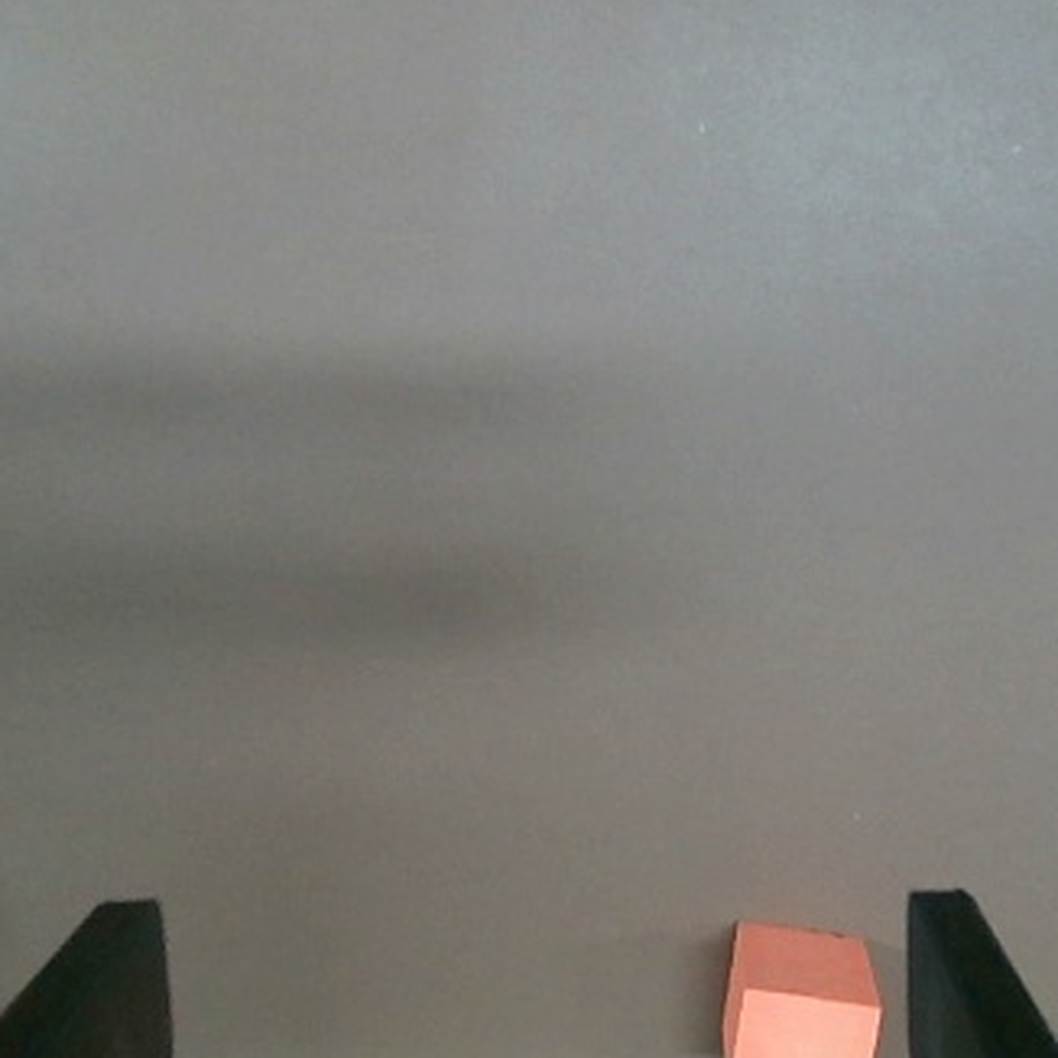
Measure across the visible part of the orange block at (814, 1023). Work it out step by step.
Actual span ≈ 6.9 cm
Edges: (725, 1013), (880, 1032)
Apparent span = √((880 − 725)² + (1032 − 1013)²) = 156 px
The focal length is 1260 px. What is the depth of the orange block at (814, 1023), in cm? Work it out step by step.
Distance from the camera = focal length × actual span ÷ apparent span = 1260 × 6.9 ÷ 156 = 55.7 cm
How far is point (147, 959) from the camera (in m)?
0.15
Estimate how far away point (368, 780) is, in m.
0.60
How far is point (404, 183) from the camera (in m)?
0.55
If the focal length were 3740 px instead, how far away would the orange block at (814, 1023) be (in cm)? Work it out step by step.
Distance from the camera = focal length × actual span ÷ apparent span = 3740 × 6.9 ÷ 156 = 165.4 cm
